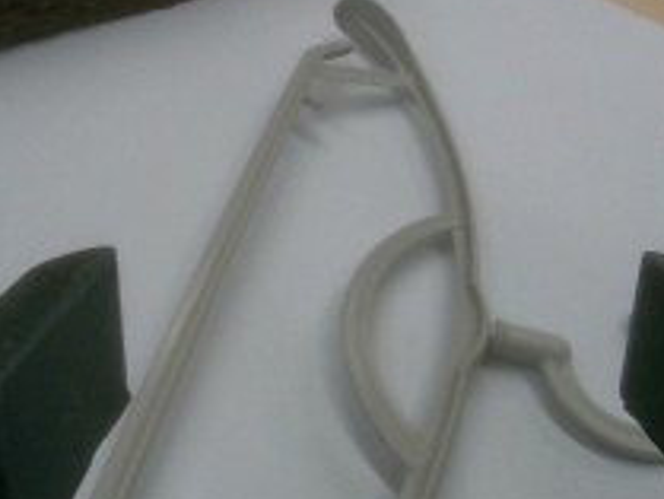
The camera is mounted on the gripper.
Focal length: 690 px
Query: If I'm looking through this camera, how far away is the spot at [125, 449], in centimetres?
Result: Depth: 21.3 centimetres.
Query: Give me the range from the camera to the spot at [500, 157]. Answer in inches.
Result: Roughly 13.2 inches.
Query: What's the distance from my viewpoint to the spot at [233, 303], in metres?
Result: It's 0.262 metres away.
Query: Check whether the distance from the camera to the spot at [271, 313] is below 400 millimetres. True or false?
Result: True
